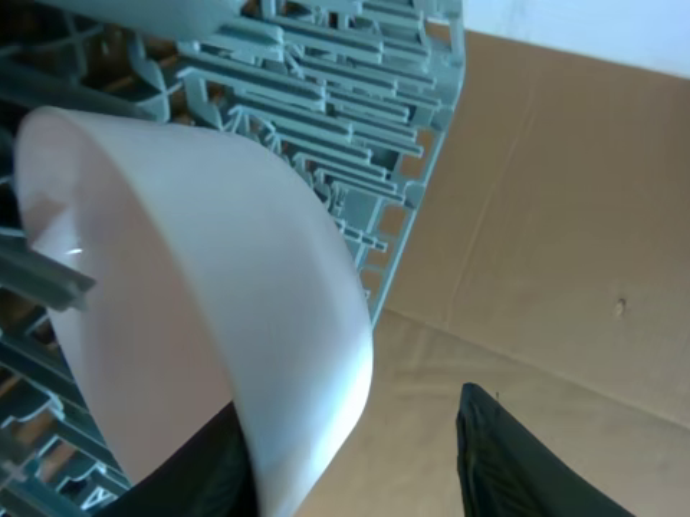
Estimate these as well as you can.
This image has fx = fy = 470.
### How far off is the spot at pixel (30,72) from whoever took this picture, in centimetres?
15.8 cm

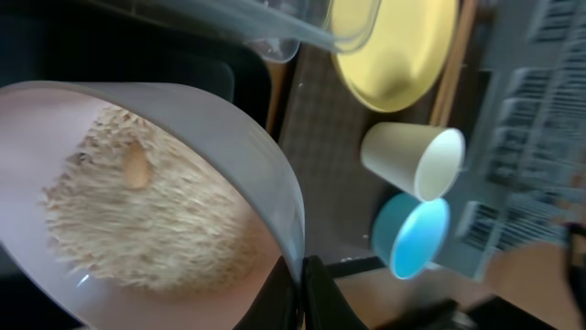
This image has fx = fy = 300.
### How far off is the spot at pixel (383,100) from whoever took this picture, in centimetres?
32.9 cm

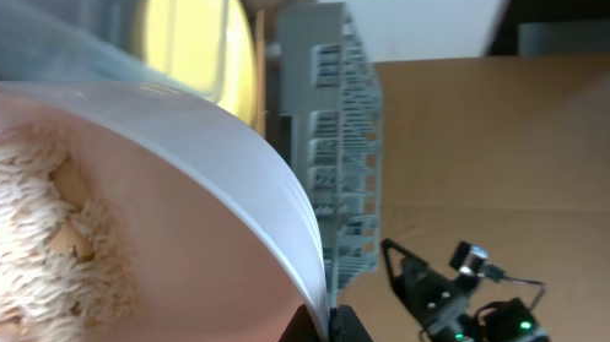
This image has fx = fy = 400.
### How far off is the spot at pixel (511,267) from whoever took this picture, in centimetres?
100.9 cm

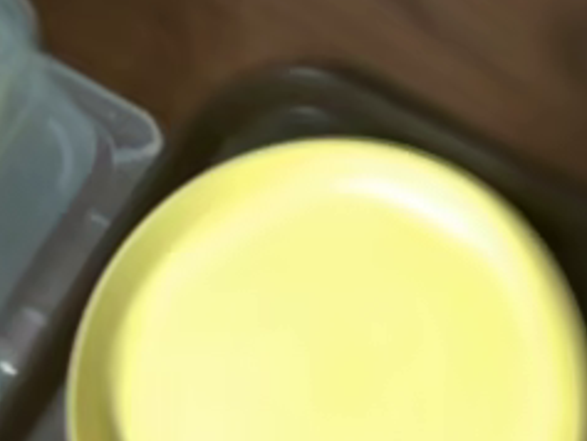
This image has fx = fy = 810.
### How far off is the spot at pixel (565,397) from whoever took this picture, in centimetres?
27.7 cm

